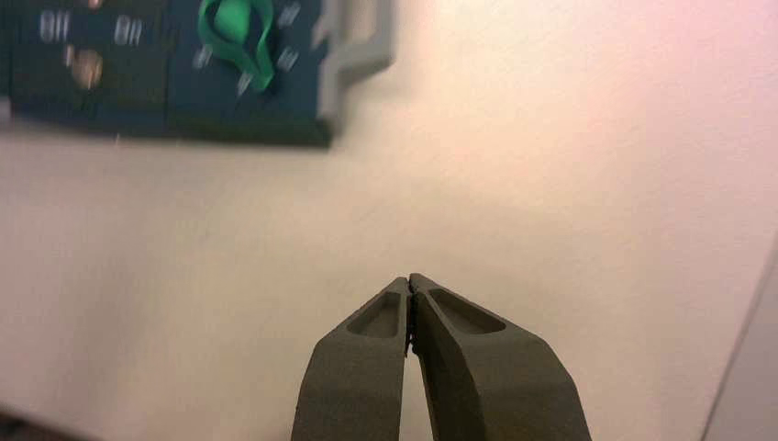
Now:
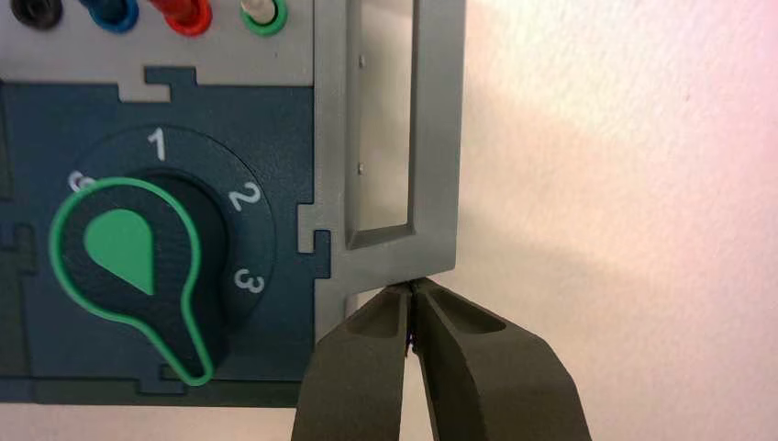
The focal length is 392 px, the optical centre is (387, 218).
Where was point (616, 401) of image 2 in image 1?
[521, 190]
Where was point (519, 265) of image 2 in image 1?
[444, 101]
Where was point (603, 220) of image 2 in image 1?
[494, 69]
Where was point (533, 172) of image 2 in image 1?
[446, 42]
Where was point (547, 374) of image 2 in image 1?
on the gripper
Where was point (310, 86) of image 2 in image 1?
out of view
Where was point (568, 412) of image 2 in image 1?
on the gripper
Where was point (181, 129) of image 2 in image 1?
out of view
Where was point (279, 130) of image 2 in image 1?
out of view
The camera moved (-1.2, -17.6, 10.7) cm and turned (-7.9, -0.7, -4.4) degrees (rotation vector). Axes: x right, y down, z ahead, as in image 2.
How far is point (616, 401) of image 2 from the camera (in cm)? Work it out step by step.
In image 1: (521, 190)
Lens distortion: small
Without the rotation = (521, 190) rotated by (7.9, 0.7, 4.4) degrees = (533, 145)
Shift in y = 145 - 401 = -256 px
Pixels from centre = 145 - 218 = -73 px
Depth = (focal length * move down - pixels from centre * move ahead) / shift = (392 * (-17.6) - (-73) * 10.7) / (-256) = (-6899.2 - (-781.1)) / (-256) = -6118.1 / (-256) = 23.9 cm
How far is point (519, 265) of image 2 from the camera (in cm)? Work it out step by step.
In image 1: (444, 101)
Lens distortion: small
Without the rotation = (444, 101) rotated by (7.9, 0.7, 4.4) degrees = (463, 44)
Shift in y = 44 - 265 = -221 px
Pixels from centre = 44 - 218 = -174 px
Depth = (focal length * move down - pixels from centre * move ahead) / shift = (392 * (-17.6) - (-174) * 10.7) / (-221) = (-6899.2 - (-1861.8)) / (-221) = -5037.4 / (-221) = 22.8 cm
